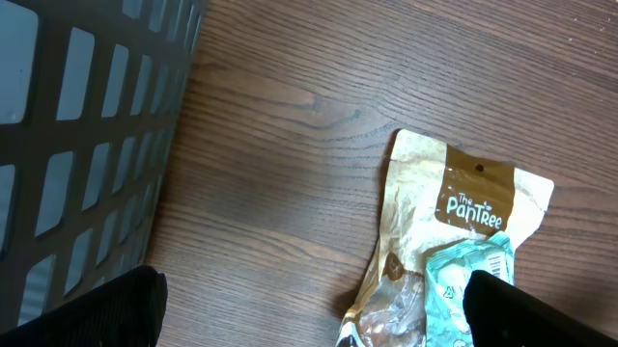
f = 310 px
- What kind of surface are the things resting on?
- They are resting on a brown surface with a wood grain.
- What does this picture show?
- A dark basket with rectangular holes and a tan and brown food bag with a teal label sit on a wooden surface, with dark gripper fingers at the bottom edge.
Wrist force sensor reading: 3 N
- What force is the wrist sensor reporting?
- The wrist sensor is reporting a force of 3 N.
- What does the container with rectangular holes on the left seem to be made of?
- It seems to be made of plastic.
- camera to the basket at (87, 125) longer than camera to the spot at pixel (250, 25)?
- no
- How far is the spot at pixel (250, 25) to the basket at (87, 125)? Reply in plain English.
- Around 16.4 centimeters.
